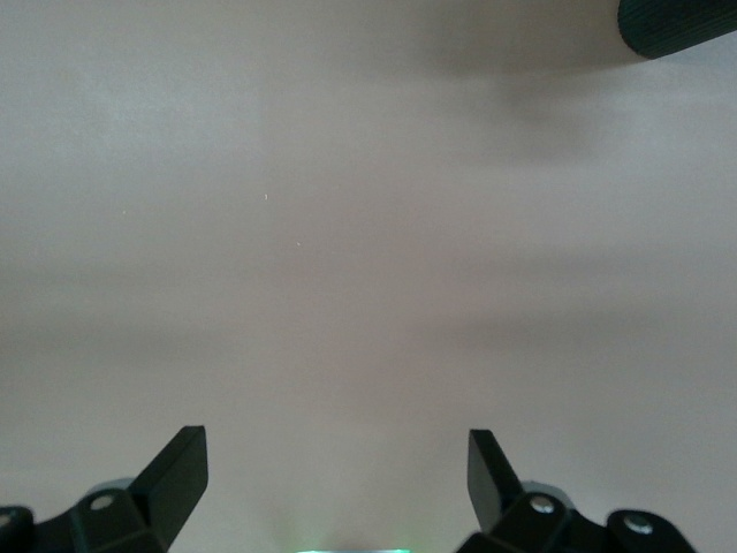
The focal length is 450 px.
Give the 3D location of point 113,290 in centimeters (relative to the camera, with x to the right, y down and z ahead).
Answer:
(-32.7, 1.6, 56.1)

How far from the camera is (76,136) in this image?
515 mm

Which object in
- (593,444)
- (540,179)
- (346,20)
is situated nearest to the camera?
(346,20)

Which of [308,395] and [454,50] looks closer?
[454,50]

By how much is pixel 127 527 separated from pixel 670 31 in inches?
21.71

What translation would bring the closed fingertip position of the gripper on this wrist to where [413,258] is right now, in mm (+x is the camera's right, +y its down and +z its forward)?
(64, -84, 391)

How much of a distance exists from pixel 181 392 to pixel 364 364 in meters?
0.249

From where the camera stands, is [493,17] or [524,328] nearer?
[493,17]

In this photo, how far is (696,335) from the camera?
0.584m

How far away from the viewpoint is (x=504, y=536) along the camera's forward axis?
0.094m

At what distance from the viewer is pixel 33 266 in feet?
1.810

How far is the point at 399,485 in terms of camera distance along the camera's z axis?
0.636m

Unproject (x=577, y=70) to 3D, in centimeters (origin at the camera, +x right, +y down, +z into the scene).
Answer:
(23.5, -23.7, 50.4)

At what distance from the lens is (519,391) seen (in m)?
0.601

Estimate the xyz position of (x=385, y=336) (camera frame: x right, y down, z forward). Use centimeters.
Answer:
(1.8, 7.6, 58.0)

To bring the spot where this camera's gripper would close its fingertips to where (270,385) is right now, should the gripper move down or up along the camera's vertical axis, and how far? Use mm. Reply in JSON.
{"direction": "down", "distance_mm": 83}

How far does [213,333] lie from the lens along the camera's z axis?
1.889 ft

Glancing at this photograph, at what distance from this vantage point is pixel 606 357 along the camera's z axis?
590 mm

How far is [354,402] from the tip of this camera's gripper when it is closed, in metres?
0.452

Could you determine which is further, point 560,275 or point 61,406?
point 61,406

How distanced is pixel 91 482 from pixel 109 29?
593mm

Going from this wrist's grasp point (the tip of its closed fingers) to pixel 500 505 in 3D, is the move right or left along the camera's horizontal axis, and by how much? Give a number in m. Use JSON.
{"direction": "right", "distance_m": 0.044}

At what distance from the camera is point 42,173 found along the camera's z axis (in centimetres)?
52.4

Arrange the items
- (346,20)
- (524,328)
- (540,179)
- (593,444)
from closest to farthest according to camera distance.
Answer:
(346,20), (540,179), (524,328), (593,444)

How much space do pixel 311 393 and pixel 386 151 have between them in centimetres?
32.8

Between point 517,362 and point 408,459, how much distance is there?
0.671 feet

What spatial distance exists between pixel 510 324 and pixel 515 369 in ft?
0.212
